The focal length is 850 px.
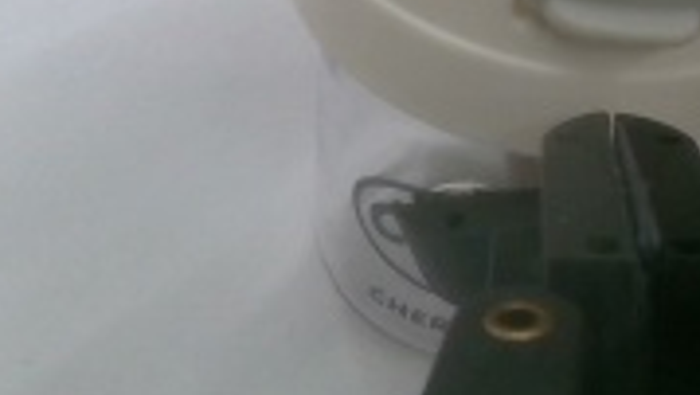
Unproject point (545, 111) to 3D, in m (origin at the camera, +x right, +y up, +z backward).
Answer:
(0.021, 0.009, -0.090)

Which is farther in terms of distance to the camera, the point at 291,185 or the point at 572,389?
the point at 291,185

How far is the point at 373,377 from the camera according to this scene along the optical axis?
0.19m

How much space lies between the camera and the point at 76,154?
0.23 meters

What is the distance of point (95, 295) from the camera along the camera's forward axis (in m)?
0.20

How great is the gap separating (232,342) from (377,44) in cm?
10.0

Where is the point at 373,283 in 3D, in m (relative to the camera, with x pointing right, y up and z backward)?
(0.005, -0.017, -0.175)

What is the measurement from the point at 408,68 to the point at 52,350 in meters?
0.12

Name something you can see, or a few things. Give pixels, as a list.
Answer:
- small clear glass jar [385, 201]

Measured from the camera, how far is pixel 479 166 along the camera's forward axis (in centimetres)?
11.9

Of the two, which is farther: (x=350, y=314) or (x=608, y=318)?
(x=350, y=314)

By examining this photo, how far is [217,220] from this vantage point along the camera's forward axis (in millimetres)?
215

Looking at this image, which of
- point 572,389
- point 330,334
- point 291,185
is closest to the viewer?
point 572,389

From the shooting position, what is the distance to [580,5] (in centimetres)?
9.7

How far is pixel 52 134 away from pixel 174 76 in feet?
0.11

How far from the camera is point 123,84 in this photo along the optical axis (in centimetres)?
24.1

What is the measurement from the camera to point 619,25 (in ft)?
0.32
